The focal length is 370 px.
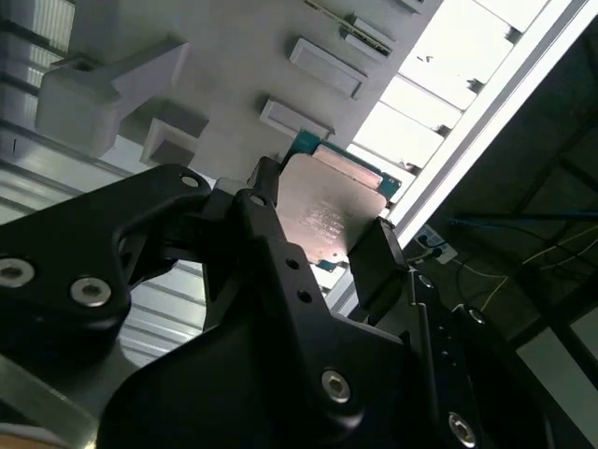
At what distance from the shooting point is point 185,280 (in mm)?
394

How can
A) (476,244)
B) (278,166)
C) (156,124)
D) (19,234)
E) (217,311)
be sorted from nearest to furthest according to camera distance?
(19,234) < (217,311) < (278,166) < (156,124) < (476,244)

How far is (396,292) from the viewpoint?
0.122 meters

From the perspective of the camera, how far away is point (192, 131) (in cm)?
26.6

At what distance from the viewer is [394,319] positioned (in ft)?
0.357

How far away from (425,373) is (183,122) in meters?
0.248

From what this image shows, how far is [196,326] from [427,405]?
402mm

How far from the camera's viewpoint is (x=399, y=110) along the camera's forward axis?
0.295 meters

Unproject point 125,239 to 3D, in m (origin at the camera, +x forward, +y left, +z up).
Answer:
(0.078, 0.037, -0.004)

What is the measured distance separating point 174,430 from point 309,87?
0.259m

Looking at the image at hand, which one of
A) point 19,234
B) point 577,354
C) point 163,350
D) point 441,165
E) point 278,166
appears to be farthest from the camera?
point 577,354

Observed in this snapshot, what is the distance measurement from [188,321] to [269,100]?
279 millimetres

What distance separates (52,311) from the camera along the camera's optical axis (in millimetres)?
54

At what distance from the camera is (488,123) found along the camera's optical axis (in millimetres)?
299

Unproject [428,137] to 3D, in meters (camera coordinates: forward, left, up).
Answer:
(0.307, -0.109, 0.070)

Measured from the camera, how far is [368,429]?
6.4 centimetres

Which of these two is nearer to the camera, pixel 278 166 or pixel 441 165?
pixel 278 166

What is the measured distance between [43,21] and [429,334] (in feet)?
1.054

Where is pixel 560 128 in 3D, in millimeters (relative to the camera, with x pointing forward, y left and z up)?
(1119, -804, 287)

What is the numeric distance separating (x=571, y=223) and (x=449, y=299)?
0.527m

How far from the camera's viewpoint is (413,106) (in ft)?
0.962

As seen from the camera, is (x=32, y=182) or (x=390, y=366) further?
(x=32, y=182)

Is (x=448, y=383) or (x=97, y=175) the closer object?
(x=448, y=383)
